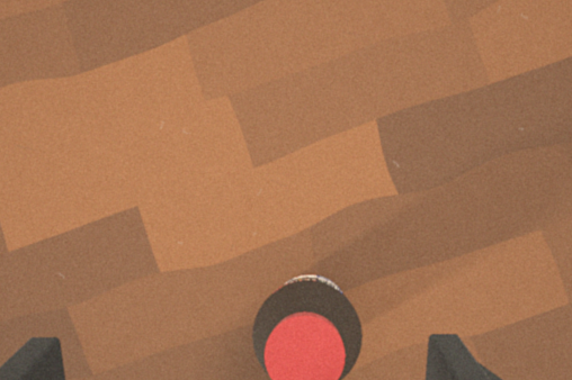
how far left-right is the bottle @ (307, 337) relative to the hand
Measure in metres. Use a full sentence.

Taken left-right from the claw, the bottle @ (307, 337) is located 0.018 metres to the right.

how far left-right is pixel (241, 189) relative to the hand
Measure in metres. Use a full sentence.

Taken left-right from the claw, pixel (241, 189) is located 0.021 metres to the left.

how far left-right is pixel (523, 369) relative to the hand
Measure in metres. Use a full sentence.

Taken left-right from the claw, pixel (523, 369) is located 0.169 metres to the right.

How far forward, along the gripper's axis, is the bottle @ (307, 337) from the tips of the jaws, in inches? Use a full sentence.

The bottle @ (307, 337) lies ahead of the gripper tips, along the gripper axis, by 2.4 inches.

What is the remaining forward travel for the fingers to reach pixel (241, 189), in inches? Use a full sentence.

The axial distance from the jaws to pixel (241, 189) is 9.4 inches.

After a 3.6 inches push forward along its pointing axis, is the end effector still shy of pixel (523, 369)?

yep

